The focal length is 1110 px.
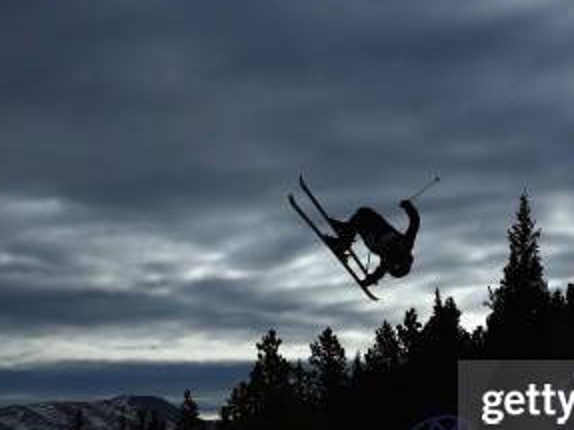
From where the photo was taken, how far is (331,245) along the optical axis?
15.2 m

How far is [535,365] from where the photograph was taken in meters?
67.2

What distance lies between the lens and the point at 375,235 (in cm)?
1428

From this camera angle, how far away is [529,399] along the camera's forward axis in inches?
2082

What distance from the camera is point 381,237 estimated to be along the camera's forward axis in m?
14.2

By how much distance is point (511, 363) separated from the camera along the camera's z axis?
226ft

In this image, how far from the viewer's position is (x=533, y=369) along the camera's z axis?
6601cm
